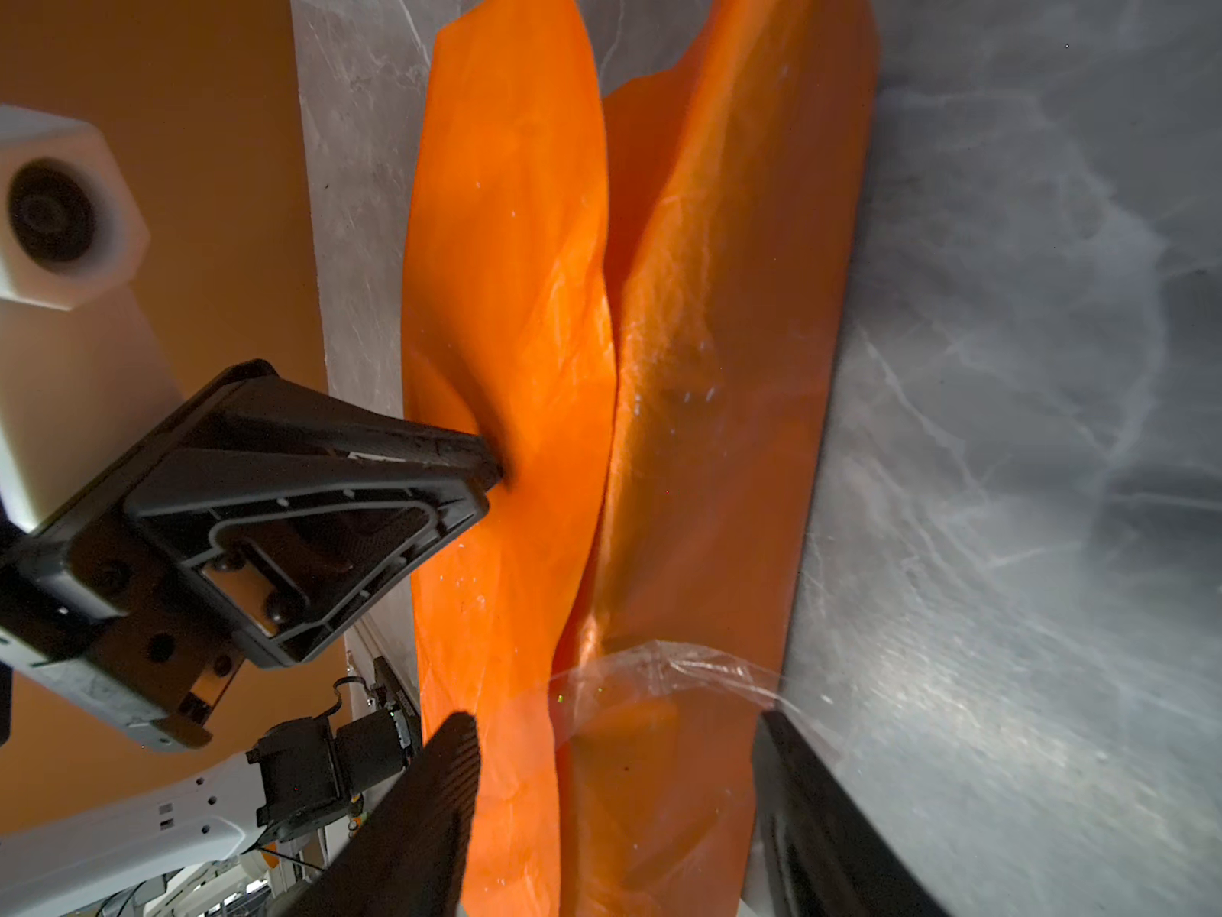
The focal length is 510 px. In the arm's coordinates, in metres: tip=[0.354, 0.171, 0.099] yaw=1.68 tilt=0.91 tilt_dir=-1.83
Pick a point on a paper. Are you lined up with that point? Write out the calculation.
Paper: at (515, 278)
Going straight down, the gripper lands at: (849, 598)
Error right in the picture ≈ -0.049 m
Error up in the picture ≈ 0.082 m
Picture right, in the arm's axes = (cos(yaw), sin(yaw)) = (cos(1.68), sin(1.68)) = (-0.109, 0.994)
Picture up, in the arm's axes = (-sin(yaw), cos(yaw)) = (-0.994, -0.109)
Move = error right · picture right + error up · picture up = -0.049 · (-0.109, 0.994) + 0.082 · (-0.994, -0.109) = (-0.076, -0.058) m
New position = tip + move = (0.354, 0.171) + (-0.076, -0.058) = (0.278, 0.113) m
Distance to move = √((-0.076)² + (-0.058)²) = 0.096 m
Lined up (within 0.02 m)? 0.096 ≥ 0.02, so no
